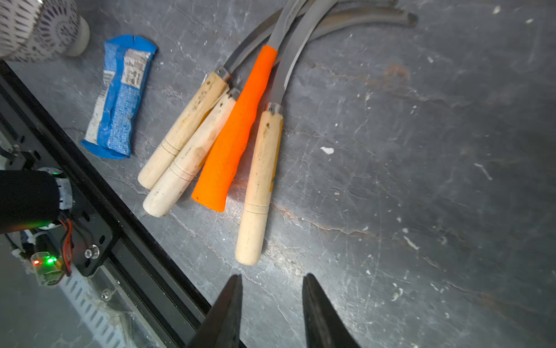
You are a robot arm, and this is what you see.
**Question:** is the gripper right of the wrapper
Return a boolean.
**Answer:** true

**Question:** Gripper-frame vertical error to the wrapper, in meters?
**Answer:** up: 0.063 m

**Question:** How much should the hand move in the plane perpendicular to the gripper's axis to point right at the loose sickles, in meters?
**Answer:** left: 0.043 m, then up: 0.039 m

**Question:** Teleop check — nudging the hand 0.096 m forward, would it still be short of the wrapper? Return a boolean.
**Answer:** true

**Question:** What forward advance puts the fingertips level with the loose sickles, in meters?
**Answer:** around 0.105 m

